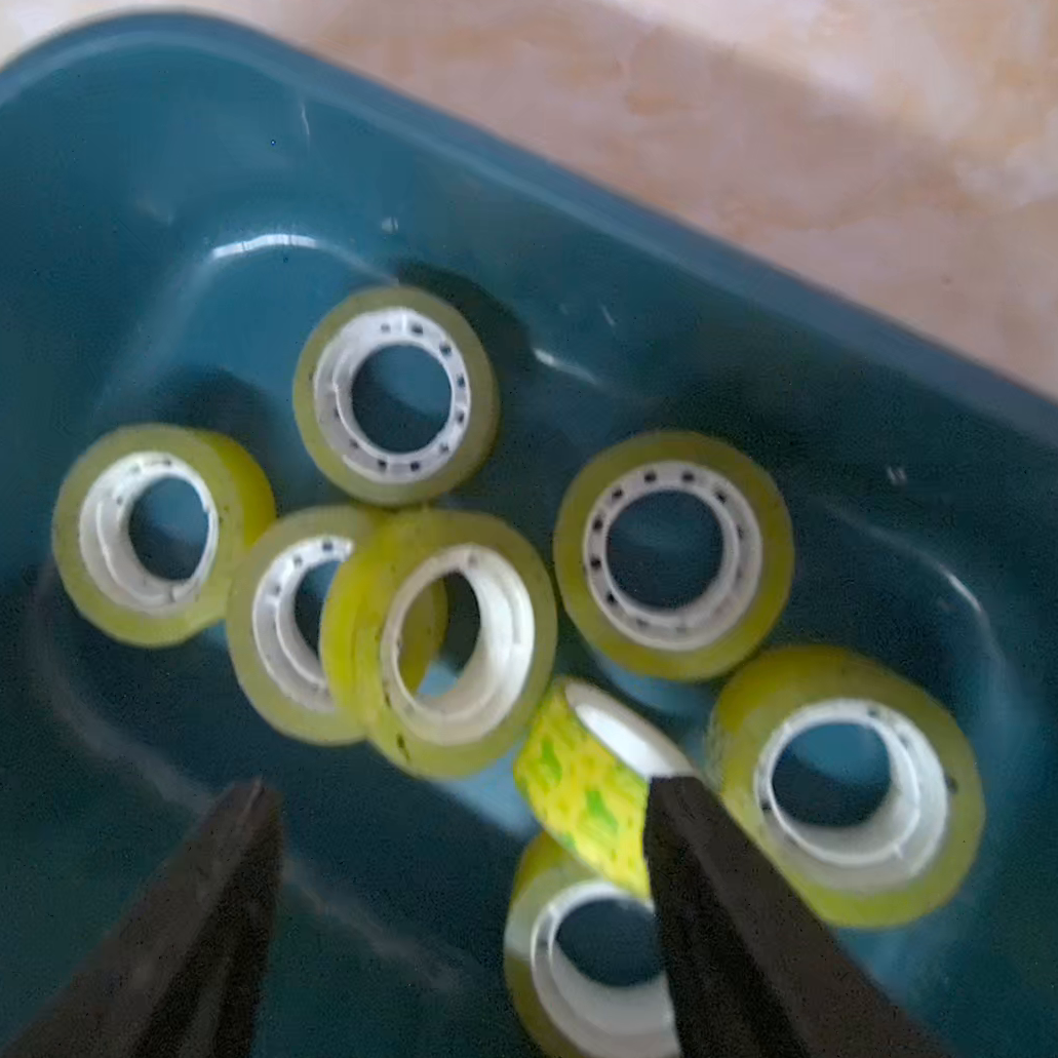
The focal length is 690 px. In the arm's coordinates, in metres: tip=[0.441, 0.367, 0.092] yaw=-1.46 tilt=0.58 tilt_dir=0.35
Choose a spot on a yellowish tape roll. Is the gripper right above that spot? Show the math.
Yellowish tape roll: at (882, 871)
Going straight down, the gripper lands at: (485, 741)
Error right in the image ~ 0.079 m
Error up in the image ~ -0.025 m
Image right, in the arm's axes = (cos(yaw), sin(yaw)) = (cos(-1.46), sin(-1.46)) = (0.111, -0.994)
Image up, in the arm's axes = (-sin(yaw), cos(yaw)) = (0.994, 0.111)
Move = error right * image right + error up * image up = 0.079 * (0.111, -0.994) + (-0.025) * (0.994, 0.111) = (-0.016, -0.081) m
Target = tip + move = (0.441, 0.367) + (-0.016, -0.081) = (0.425, 0.286) m
Distance to move = sqrt((-0.016)**2 + (-0.081)**2) = 0.083 m
Lined up (within 0.02 m)? 0.083 >= 0.02, so no
